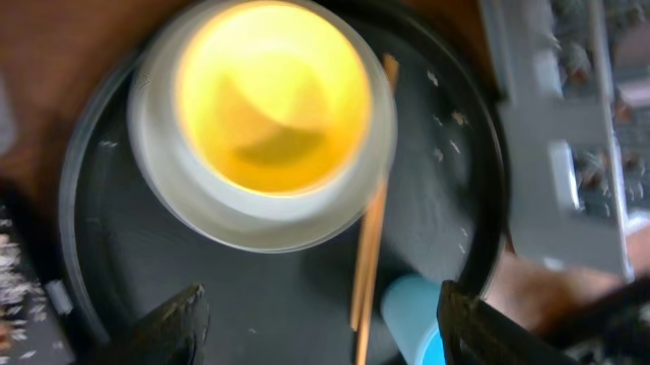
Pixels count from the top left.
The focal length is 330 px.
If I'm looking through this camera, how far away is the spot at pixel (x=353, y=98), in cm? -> 24.2
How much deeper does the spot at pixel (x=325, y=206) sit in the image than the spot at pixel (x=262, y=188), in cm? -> 4.1
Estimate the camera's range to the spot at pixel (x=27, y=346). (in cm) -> 23.6
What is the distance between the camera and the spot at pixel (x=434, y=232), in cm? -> 31.3
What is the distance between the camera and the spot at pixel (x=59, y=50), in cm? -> 22.1
